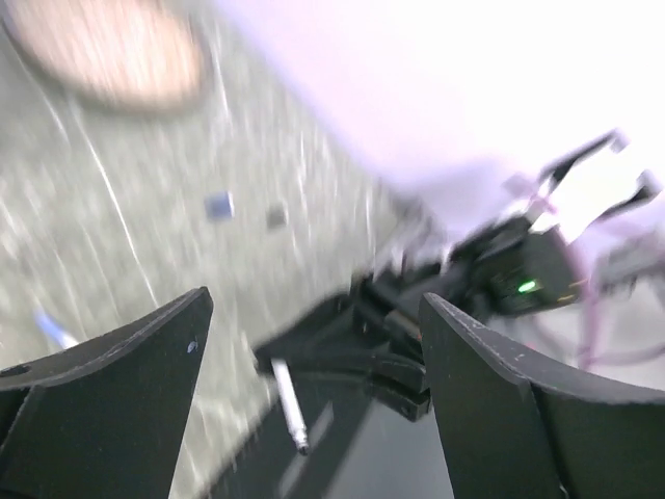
<question>Estimate the distance from the camera to the surface at 343,126.
(A) 15.3 in
(B) 67.1 in
(C) 32.0 in</question>
<answer>(C) 32.0 in</answer>
<question>Estimate the distance from the camera to the surface at 268,258.
(A) 23.4 in
(B) 82.1 in
(C) 43.8 in</question>
<answer>(A) 23.4 in</answer>
<question>Estimate the distance from the camera to the surface at 378,219.
(A) 48.7 in
(B) 30.8 in</question>
<answer>(B) 30.8 in</answer>
<question>Estimate the distance from the camera to the surface at 597,150.
(A) 19.2 in
(B) 3.9 in
(C) 11.2 in
(D) 6.6 in</question>
<answer>(A) 19.2 in</answer>
<question>Estimate the distance from the camera to the surface at 153,20.
(A) 15.9 in
(B) 26.5 in
(C) 44.3 in
(D) 9.5 in</question>
<answer>(B) 26.5 in</answer>
<question>Estimate the distance from the camera to the surface at 377,378.
(A) 6.2 in
(B) 21.4 in
(C) 11.5 in</question>
<answer>(C) 11.5 in</answer>
